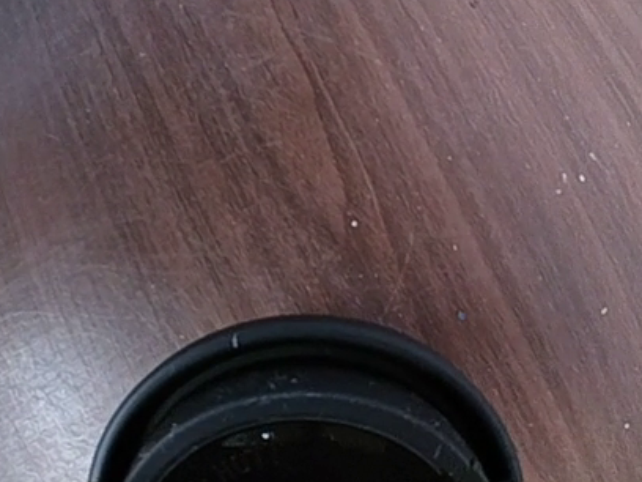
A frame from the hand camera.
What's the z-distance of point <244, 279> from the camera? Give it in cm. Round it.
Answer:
21
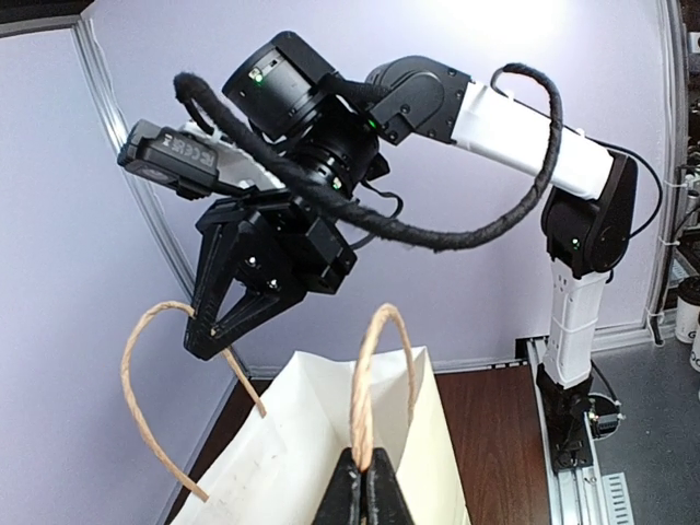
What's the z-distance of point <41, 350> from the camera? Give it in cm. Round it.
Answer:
45
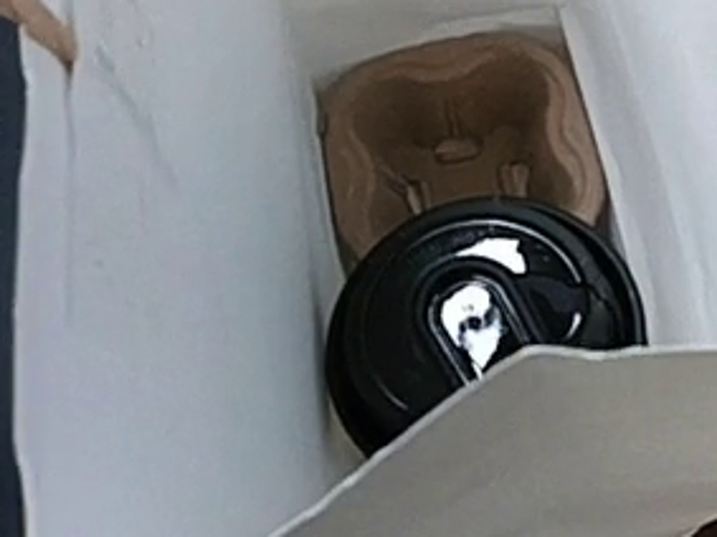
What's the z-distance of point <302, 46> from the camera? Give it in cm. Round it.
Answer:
33
